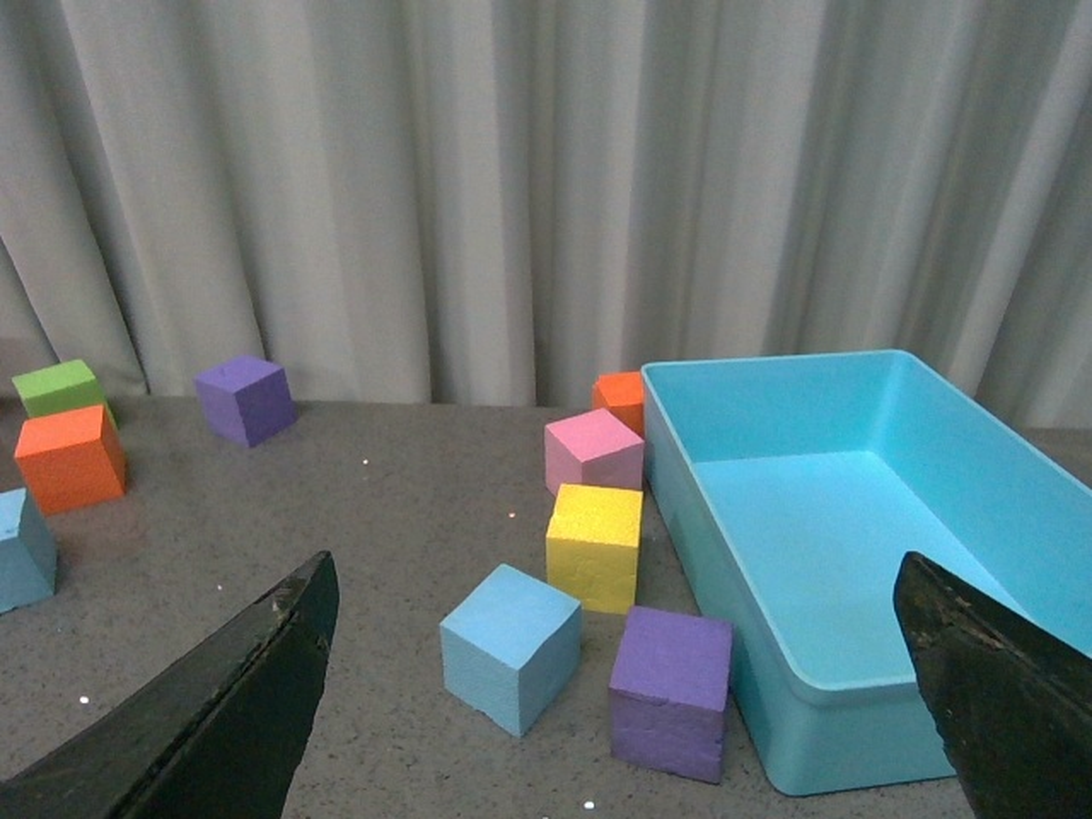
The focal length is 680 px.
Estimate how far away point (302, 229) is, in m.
0.634
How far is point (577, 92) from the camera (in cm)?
60.5
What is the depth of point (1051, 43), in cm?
54.7
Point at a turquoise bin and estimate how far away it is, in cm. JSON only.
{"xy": [802, 470], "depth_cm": 60.5}
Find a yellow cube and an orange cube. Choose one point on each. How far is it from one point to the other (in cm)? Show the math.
Yellow cube: at (592, 536), depth ~ 43.0 cm
Orange cube: at (70, 456), depth ~ 54.5 cm
Offset across the image ~ 41.7 cm
Depth offset = 54.5 - 43.0 = 11.5 cm
Total distance = sqrt(offset across the image**2 + depth offset**2) = sqrt(41.7**2 + 11.5**2) = 43.3 cm
